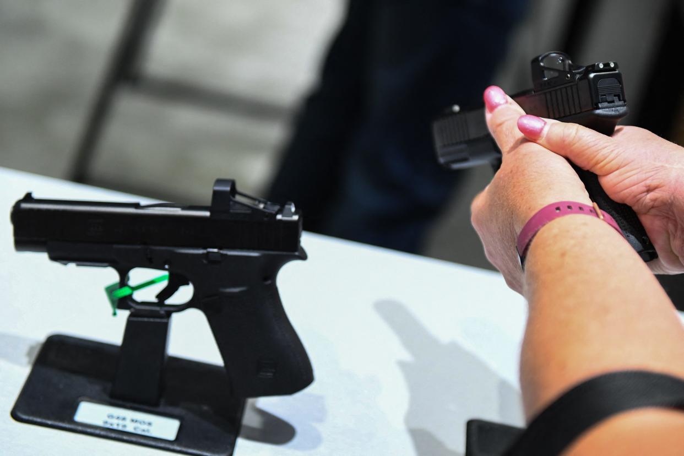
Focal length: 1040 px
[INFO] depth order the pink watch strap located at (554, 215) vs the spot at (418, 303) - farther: The spot at (418, 303).
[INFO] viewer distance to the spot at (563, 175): 62.6 cm.
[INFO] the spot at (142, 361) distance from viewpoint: 69.3 cm.
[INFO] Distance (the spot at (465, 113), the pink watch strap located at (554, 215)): 17.5 cm.
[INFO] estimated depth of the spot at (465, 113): 74.5 cm.
